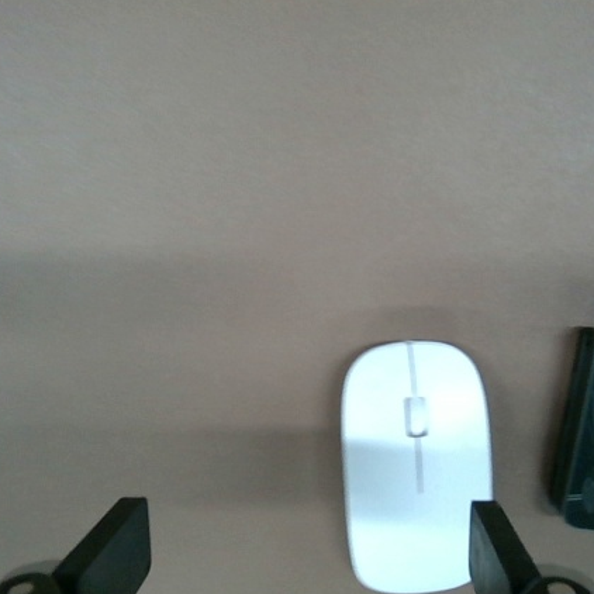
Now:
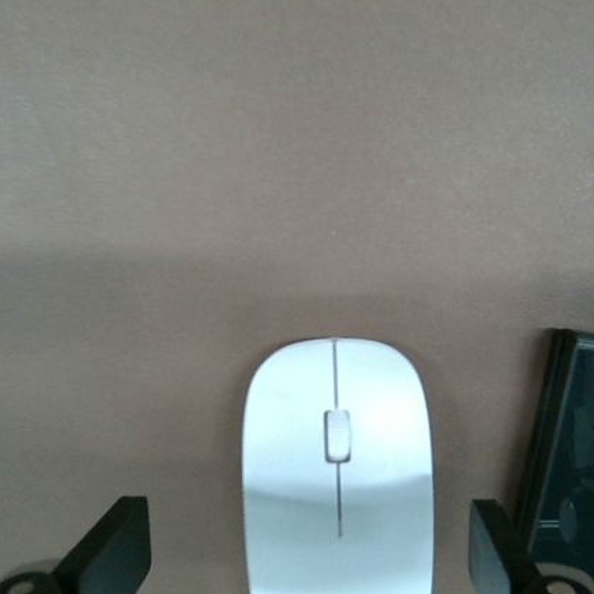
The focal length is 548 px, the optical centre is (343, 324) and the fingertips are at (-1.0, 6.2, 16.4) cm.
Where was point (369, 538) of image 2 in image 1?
[442, 493]
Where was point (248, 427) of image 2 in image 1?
[345, 409]
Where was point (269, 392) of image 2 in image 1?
[361, 383]
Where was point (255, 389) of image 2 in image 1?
[349, 382]
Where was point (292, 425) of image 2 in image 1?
[379, 409]
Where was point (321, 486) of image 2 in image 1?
[403, 454]
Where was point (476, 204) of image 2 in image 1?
[515, 232]
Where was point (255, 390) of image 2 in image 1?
[350, 383]
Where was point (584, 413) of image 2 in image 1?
out of view
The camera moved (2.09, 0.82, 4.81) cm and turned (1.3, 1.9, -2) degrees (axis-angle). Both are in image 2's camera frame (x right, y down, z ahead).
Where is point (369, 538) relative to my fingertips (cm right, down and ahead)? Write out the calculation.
Same point in image 1: (442, 493)
Lens distortion: small
Without the rotation = (442, 493) rotated by (-1.3, -1.9, 2) degrees = (418, 509)
Shift in x = 418 - 369 = 49 px
Pixels from centre = 418 - 343 = 75 px
Depth = (focal length * move right - pixels from centre * move ahead) / shift = (548 * 2.09 - 75 * 4.81) / 49 = (1145.32 - 360.75) / 49 = 784.57 / 49 = 16.0 cm
Right of the camera = (x - centre x) * depth / focal length = (369 - 343) * 16.0 / 548 = 0.8 cm
Down from the camera = (y - centre y) * depth / focal length = (538 - 324) * 16.0 / 548 = 6.2 cm
Offset = (right, down, depth) - fingertips = (0.8, 6.2, 16.0) - (-1.0, 6.2, 16.4) = (1.8, 0.0, -0.4) cm
If I closed now, would that point be between the fingertips? yes
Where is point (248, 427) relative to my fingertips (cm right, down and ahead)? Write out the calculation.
Same point in image 1: (345, 409)
Lens distortion: small
Without the rotation = (345, 409) rotated by (-1.3, -1.9, 2) degrees = (324, 422)
Shift in x = 324 - 248 = 76 px
Pixels from centre = 324 - 343 = -19 px
Depth = (focal length * move right - pixels from centre * move ahead) / shift = (548 * 2.09 - (-19) * 4.81) / 76 = (1145.32 - (-91.39)) / 76 = 1236.71 / 76 = 16.3 cm
Right of the camera = (x - centre x) * depth / focal length = (248 - 343) * 16.3 / 548 = -2.8 cm
Down from the camera = (y - centre y) * depth / focal length = (427 - 324) * 16.3 / 548 = 3.1 cm
Offset = (right, down, depth) - fingertips = (-2.8, 3.1, 16.3) - (-1.0, 6.2, 16.4) = (-1.8, -3.1, -0.1) cm
If I closed now, would that point be between the fingertips? no
